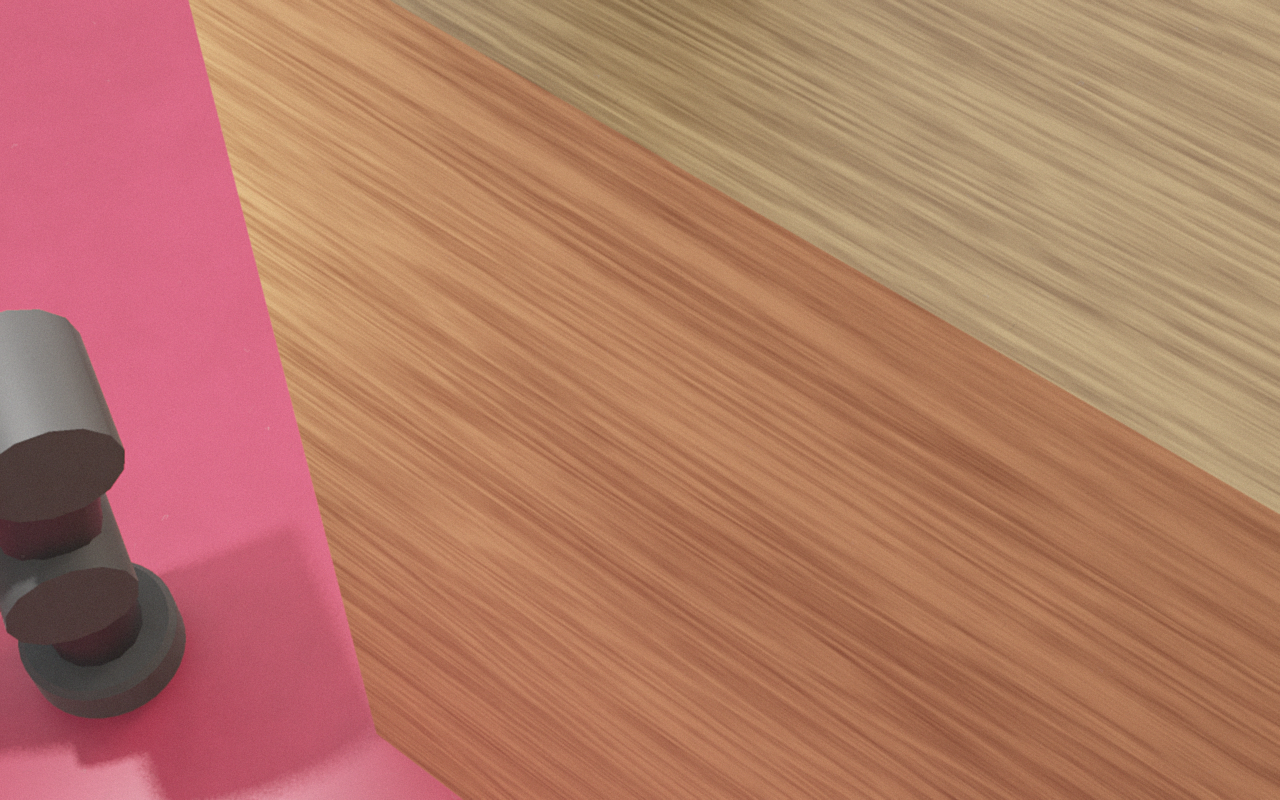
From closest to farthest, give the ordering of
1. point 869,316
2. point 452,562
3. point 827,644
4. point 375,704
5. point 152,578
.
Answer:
1. point 869,316
2. point 827,644
3. point 452,562
4. point 375,704
5. point 152,578

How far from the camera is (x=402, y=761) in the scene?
0.928m

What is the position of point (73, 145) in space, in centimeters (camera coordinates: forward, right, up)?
(117.9, -42.2, 19.0)

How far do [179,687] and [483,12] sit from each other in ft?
2.154

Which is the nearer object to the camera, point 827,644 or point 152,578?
point 827,644

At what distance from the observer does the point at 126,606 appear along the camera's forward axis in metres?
0.857

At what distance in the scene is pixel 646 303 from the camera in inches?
16.57

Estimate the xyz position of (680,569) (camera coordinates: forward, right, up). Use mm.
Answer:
(521, 13, -56)

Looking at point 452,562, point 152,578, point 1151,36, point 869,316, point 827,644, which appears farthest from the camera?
point 152,578

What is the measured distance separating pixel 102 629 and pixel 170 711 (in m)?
0.080

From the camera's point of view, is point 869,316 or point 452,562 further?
point 452,562

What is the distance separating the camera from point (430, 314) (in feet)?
1.659

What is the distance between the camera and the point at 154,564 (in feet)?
3.252

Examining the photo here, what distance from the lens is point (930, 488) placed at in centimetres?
39.8

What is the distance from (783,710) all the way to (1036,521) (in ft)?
0.627

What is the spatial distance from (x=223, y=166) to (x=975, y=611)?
0.879 metres

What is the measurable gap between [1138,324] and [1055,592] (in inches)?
3.10

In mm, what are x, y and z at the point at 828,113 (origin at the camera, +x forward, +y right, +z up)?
(382, 46, 69)

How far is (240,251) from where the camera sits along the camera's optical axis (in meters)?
1.131

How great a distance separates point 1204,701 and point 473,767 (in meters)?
0.533

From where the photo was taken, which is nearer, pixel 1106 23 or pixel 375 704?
pixel 1106 23

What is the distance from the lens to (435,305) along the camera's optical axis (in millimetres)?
499

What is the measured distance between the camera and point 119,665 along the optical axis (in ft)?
3.005
